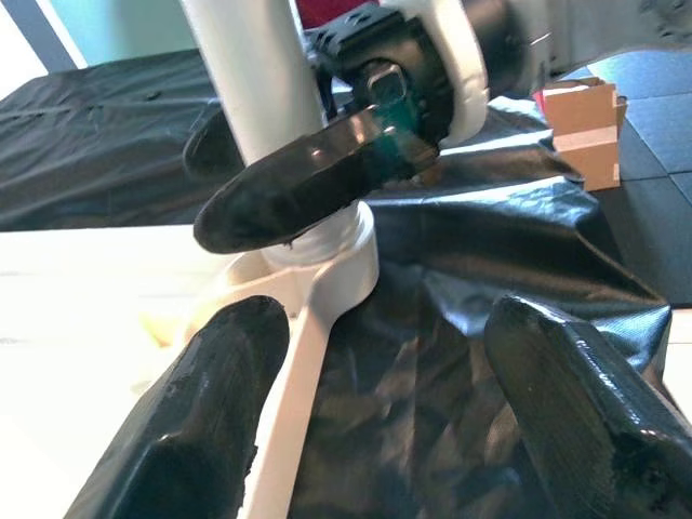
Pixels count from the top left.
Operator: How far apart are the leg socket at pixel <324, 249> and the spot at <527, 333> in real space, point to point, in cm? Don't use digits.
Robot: Ten centimetres
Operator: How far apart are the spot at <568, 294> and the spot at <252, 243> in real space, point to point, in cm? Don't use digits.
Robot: Thirteen centimetres
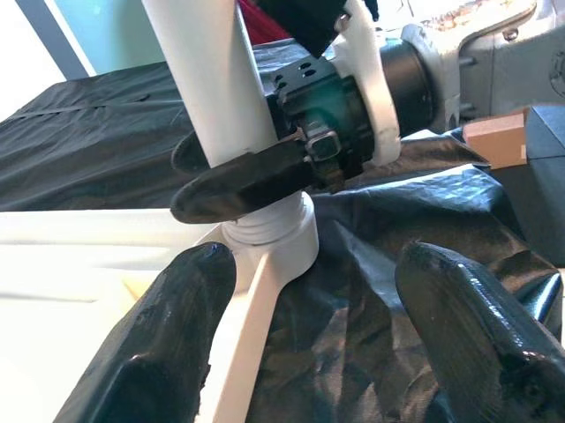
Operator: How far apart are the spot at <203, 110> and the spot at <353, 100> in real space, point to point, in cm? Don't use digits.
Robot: Seven centimetres
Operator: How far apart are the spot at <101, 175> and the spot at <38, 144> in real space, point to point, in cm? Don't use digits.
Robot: Seventeen centimetres
